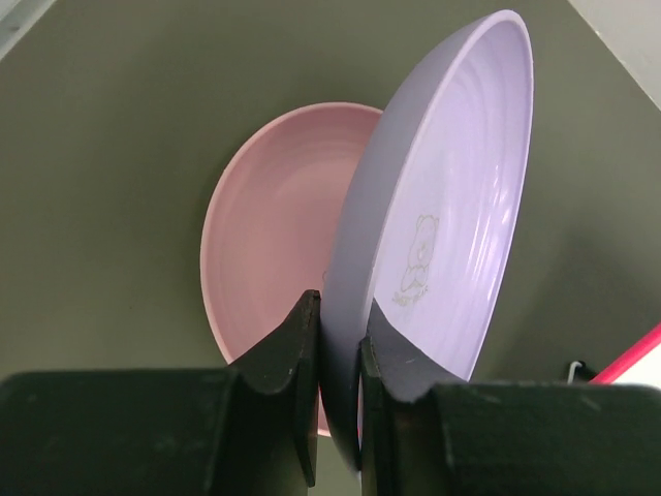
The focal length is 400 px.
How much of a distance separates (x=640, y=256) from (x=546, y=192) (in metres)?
0.163

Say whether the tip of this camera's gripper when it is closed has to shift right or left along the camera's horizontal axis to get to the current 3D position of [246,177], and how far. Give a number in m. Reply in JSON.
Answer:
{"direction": "left", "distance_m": 0.051}

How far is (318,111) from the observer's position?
23.8cm

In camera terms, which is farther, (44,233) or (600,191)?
(600,191)

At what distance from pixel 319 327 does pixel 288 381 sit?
4.2 centimetres

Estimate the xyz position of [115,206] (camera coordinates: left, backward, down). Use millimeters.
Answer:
(119, -217, -23)

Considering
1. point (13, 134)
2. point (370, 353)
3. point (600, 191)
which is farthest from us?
point (600, 191)

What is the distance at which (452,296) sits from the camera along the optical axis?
0.240 metres

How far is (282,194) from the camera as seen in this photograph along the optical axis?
0.244 meters

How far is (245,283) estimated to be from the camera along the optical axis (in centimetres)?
22.8

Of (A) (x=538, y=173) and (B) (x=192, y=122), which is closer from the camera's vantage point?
(B) (x=192, y=122)

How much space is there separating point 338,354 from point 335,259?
2.5cm

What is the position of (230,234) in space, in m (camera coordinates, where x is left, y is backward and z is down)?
(0.058, -0.224, -0.008)

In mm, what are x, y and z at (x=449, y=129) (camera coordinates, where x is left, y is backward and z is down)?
(-49, -171, -51)

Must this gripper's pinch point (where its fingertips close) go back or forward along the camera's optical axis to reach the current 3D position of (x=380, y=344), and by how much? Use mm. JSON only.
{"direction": "back", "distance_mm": 56}

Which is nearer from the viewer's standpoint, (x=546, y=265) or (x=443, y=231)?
(x=443, y=231)

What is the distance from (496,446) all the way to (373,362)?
0.176ft

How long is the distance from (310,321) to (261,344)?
1.9 cm

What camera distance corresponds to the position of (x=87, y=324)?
206mm

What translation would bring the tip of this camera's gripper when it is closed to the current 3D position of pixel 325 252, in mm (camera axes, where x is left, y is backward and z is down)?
(7, -106, -17)

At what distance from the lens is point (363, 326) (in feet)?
0.331

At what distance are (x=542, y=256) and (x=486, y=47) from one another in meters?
0.262

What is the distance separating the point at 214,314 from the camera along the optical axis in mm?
206

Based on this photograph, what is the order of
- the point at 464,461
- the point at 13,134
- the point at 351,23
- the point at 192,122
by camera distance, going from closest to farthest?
the point at 464,461
the point at 13,134
the point at 192,122
the point at 351,23

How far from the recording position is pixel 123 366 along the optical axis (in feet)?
0.693

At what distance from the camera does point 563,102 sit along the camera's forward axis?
0.402 meters

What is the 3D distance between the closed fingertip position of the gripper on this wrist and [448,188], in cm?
8.4
